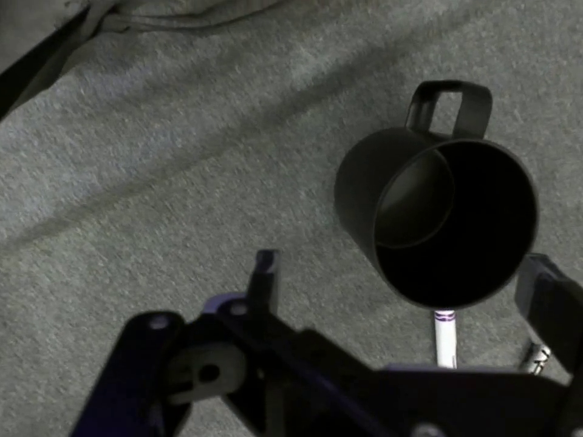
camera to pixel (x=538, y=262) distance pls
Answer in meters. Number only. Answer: 0.144
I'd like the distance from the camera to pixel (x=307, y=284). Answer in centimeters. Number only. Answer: 31.7
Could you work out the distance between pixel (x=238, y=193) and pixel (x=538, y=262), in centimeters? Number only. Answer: 19.5
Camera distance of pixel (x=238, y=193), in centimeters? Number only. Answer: 29.7
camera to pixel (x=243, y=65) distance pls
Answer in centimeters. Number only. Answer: 27.4
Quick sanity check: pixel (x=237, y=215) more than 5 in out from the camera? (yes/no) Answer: yes
